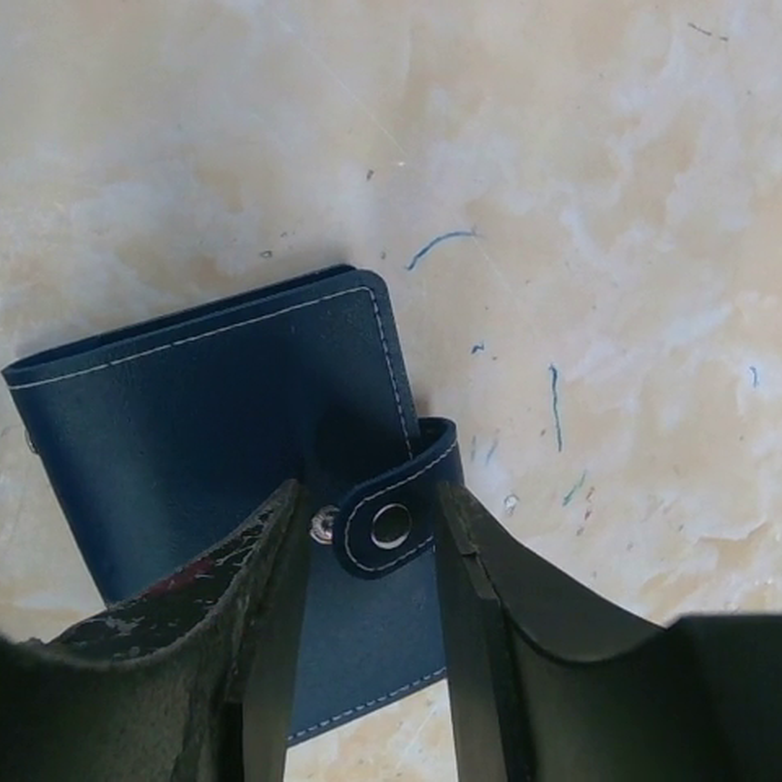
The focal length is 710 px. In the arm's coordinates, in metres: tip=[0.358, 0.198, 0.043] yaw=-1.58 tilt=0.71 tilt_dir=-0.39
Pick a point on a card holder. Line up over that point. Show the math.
Card holder: at (241, 395)
Going straight down, the gripper lands at: (371, 489)
Offset right in the image ≈ -0.025 m
Offset up in the image ≈ 0.020 m
Image right, in the arm's axes = (cos(yaw), sin(yaw)) = (cos(-1.58), sin(-1.58)) = (-0.009, -1.000)
Image up, in the arm's axes = (-sin(yaw), cos(yaw)) = (1.000, -0.009)
Move = offset right * image right + offset up * image up = -0.025 * (-0.009, -1.000) + 0.020 * (1.000, -0.009) = (0.020, 0.025) m
Goal = tip + move = (0.358, 0.198) + (0.020, 0.025) = (0.378, 0.223) m
Length of the move = sqrt(0.020^2 + 0.025^2) = 0.032 m
Already lined up (within 0.02 m)? 0.032 >= 0.02, so no
